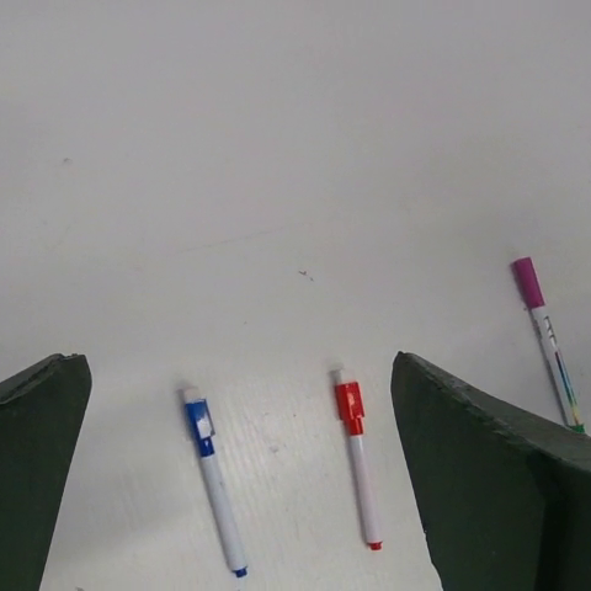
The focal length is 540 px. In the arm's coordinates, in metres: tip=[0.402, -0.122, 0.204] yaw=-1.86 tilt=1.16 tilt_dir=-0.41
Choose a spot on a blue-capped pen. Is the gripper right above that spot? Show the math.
Blue-capped pen: at (201, 421)
Where the gripper would land: (159, 410)
Offset right in the picture ≈ 0.024 m
Offset up in the picture ≈ -0.006 m
Picture right, in the arm's axes = (cos(yaw), sin(yaw)) = (cos(-1.86), sin(-1.86)) = (-0.285, -0.958)
Picture up, in the arm's axes = (-sin(yaw), cos(yaw)) = (0.958, -0.285)
Move = offset right * picture right + offset up * picture up = 0.024 * (-0.285, -0.958) + (-0.006) * (0.958, -0.285) = (-0.013, -0.021) m
New position = tip + move = (0.402, -0.122) + (-0.013, -0.021) = (0.389, -0.143) m
Length of the move = sqrt((-0.013)^2 + (-0.021)^2) = 0.025 m
Lined up (within 0.02 m)? 0.025 >= 0.02, so no
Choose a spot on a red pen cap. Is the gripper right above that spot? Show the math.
Red pen cap: at (349, 394)
Where the gripper would land: (159, 410)
Offset right in the picture ≈ 0.120 m
Offset up in the picture ≈ 0.013 m
Picture right, in the arm's axes = (cos(yaw), sin(yaw)) = (cos(-1.86), sin(-1.86)) = (-0.285, -0.958)
Picture up, in the arm's axes = (-sin(yaw), cos(yaw)) = (0.958, -0.285)
Move = offset right * picture right + offset up * picture up = 0.120 * (-0.285, -0.958) + 0.013 * (0.958, -0.285) = (-0.022, -0.119) m
New position = tip + move = (0.402, -0.122) + (-0.022, -0.119) = (0.380, -0.241) m
Length of the move = sqrt((-0.022)^2 + (-0.119)^2) = 0.121 m
Lined up (within 0.02 m)? 0.121 >= 0.02, so no
